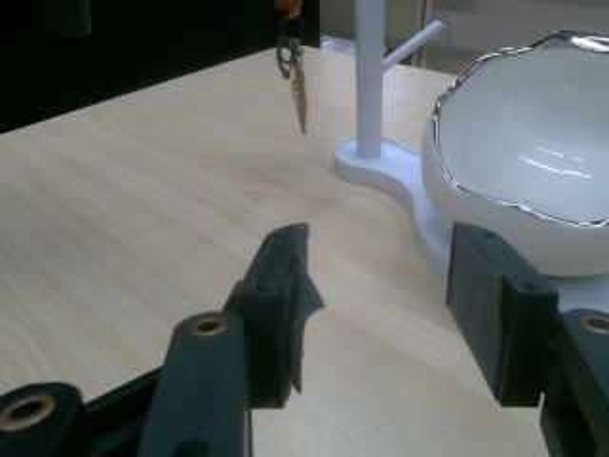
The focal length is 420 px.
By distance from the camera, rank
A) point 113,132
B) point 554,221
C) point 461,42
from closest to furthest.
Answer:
point 554,221, point 113,132, point 461,42

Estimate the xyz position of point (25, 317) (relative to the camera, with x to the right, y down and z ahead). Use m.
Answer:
(-0.153, 0.049, 0.242)

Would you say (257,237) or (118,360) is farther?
(257,237)

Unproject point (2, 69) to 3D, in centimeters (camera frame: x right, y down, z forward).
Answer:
(-52.2, -27.7, 76.7)

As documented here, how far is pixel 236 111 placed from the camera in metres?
0.460

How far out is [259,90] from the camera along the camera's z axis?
0.512 meters

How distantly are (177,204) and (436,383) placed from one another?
22.5 cm

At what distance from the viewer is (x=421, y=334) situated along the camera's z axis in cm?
21.0

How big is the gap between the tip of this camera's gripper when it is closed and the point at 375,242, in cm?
16.0

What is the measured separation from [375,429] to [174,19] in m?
1.092

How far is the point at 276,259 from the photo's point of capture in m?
0.086

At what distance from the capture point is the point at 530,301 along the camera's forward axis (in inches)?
2.67

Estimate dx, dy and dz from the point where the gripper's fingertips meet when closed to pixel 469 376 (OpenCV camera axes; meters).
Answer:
(0.059, 0.063, 0.078)

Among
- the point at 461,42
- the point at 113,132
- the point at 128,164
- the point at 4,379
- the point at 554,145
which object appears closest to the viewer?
the point at 4,379

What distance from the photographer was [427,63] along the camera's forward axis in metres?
1.707

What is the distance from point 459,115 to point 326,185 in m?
0.124

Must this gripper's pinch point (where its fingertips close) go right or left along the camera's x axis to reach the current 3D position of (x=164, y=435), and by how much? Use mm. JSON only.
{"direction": "left", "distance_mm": 35}

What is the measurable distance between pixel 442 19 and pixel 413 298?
5.465 feet

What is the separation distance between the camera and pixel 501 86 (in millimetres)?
234

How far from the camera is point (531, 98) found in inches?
9.26

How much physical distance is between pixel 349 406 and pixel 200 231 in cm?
16.2

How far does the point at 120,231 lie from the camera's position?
0.983ft

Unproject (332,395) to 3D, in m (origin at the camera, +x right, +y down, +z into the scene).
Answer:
(0.013, 0.076, 0.188)

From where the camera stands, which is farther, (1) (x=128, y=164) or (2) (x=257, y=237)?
(1) (x=128, y=164)

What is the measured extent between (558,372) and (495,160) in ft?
0.686

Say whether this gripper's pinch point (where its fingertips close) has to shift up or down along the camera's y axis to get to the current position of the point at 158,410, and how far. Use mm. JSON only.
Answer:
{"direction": "down", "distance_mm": 16}

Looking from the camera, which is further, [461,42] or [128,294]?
[461,42]
